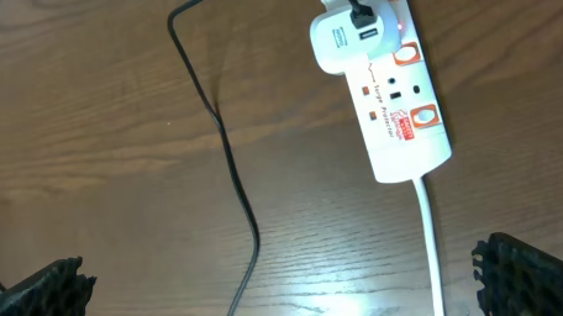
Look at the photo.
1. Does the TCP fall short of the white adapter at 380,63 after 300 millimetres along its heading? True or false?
False.
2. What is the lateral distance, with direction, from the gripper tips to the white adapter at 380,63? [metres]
Right: 0.09 metres.
